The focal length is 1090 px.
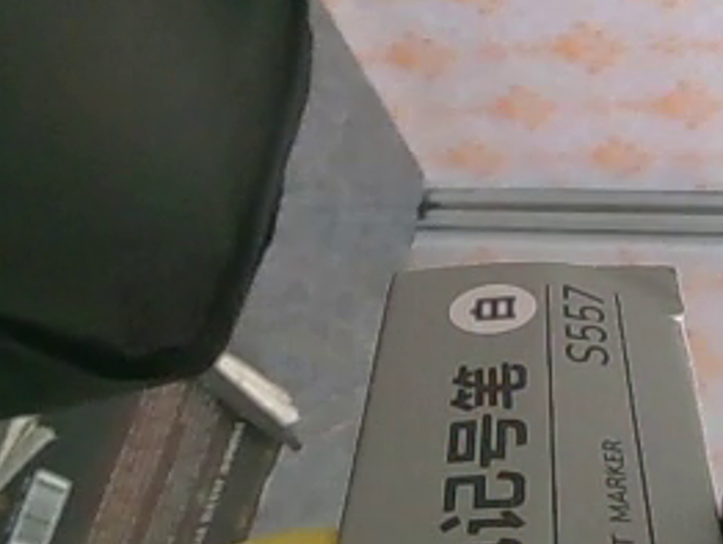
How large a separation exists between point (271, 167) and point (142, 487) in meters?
0.19

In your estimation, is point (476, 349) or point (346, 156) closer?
point (476, 349)

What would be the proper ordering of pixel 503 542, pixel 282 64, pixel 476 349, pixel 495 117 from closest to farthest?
pixel 503 542
pixel 476 349
pixel 282 64
pixel 495 117

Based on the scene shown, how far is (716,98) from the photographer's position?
0.75m

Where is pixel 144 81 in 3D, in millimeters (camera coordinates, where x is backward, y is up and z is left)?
(-393, 68, 76)

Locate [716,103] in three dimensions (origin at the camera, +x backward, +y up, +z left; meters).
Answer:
(-0.757, 0.121, -0.257)

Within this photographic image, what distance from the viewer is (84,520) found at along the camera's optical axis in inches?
19.81

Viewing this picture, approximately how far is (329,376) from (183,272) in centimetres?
37.5

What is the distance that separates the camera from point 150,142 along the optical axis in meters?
0.39

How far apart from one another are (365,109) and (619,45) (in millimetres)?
189

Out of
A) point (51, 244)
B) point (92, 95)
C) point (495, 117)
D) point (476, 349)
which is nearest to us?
point (476, 349)

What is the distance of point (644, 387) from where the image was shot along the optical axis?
0.10m

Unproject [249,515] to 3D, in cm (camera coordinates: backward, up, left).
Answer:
(-62.9, -13.2, 5.9)

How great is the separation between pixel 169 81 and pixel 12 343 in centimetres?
13.4

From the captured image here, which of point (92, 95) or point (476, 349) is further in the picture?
point (92, 95)

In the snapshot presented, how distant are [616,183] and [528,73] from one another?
165mm

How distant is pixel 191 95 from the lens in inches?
16.37

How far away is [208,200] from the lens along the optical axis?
410mm

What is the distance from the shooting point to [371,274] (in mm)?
813

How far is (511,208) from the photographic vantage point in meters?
0.93

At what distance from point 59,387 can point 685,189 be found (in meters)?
0.66

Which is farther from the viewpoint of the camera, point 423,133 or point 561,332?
point 423,133

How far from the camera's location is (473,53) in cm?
76.3
